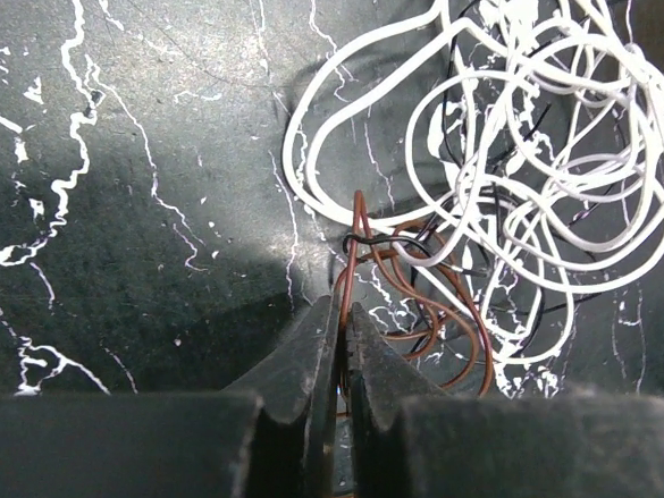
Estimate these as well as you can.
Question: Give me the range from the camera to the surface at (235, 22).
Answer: 14.3 cm.

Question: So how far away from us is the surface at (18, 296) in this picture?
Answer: 13.4 cm.

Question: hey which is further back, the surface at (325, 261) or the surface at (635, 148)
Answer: The surface at (635, 148).

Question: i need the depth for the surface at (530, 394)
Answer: 21.7 cm.

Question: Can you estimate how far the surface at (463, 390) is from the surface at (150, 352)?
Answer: 12.3 cm.

